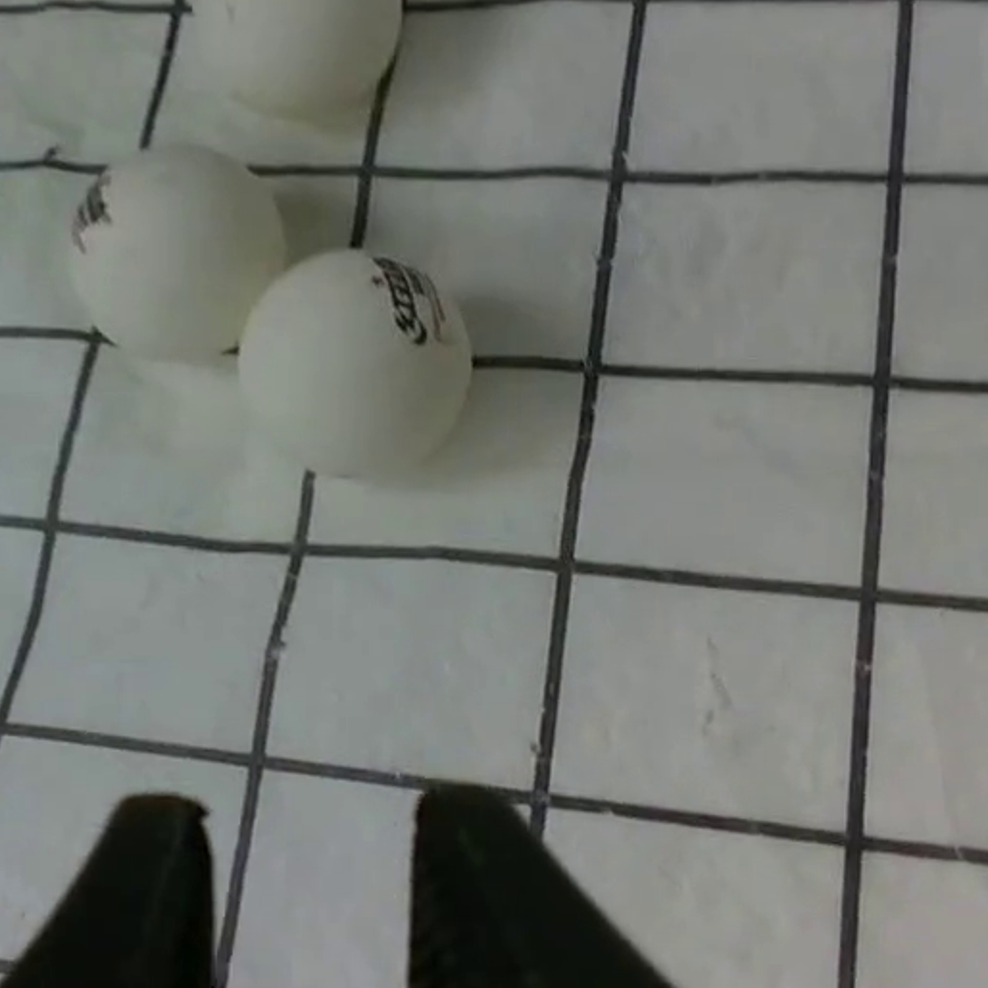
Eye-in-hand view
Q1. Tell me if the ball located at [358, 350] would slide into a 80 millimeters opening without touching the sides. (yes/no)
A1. yes

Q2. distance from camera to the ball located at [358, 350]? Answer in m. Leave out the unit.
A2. 0.268

